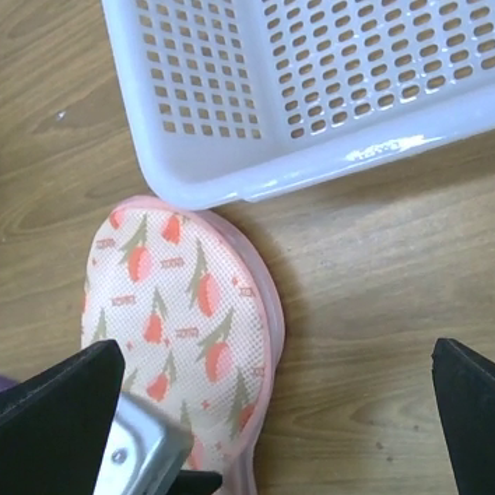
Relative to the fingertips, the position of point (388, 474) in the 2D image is lower.
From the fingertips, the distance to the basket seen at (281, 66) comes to 0.28 meters.
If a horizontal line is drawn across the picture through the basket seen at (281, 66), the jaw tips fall below it.
